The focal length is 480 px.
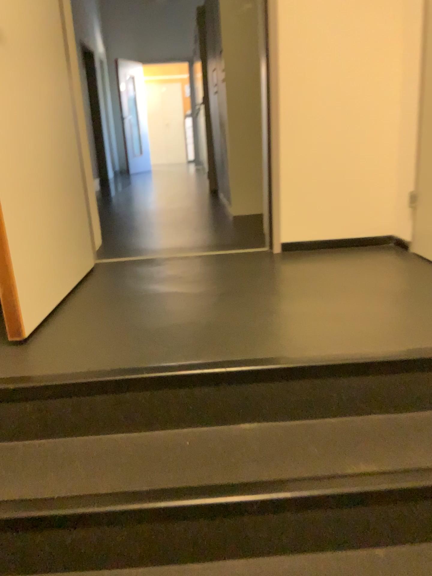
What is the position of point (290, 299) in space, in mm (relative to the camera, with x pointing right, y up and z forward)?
(269, -63, 1727)

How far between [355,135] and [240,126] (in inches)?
62.6

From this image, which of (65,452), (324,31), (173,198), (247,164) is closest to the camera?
(65,452)

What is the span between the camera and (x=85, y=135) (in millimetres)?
2527

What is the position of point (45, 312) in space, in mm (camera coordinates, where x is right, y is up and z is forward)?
(-574, -105, 1629)

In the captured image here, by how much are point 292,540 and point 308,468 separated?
0.16m

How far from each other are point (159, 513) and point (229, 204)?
310 centimetres

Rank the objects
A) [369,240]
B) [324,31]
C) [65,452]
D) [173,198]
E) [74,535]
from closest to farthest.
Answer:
[74,535], [65,452], [324,31], [369,240], [173,198]

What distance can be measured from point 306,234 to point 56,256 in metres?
1.23

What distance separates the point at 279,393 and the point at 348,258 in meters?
1.13

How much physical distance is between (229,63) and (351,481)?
3.10 m

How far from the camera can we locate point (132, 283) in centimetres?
203

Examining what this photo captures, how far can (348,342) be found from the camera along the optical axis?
136cm

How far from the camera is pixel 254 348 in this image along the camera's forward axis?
1354mm

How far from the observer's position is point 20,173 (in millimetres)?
1462

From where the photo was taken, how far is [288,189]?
7.70 ft

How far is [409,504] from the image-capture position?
105cm

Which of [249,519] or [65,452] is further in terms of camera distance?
[65,452]

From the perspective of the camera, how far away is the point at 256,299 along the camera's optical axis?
5.73 feet

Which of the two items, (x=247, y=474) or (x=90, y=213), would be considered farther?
(x=90, y=213)

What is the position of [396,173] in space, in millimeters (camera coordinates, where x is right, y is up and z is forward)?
(873, 523, 2328)

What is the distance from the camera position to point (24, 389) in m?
1.25

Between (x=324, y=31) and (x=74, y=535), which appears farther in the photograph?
(x=324, y=31)
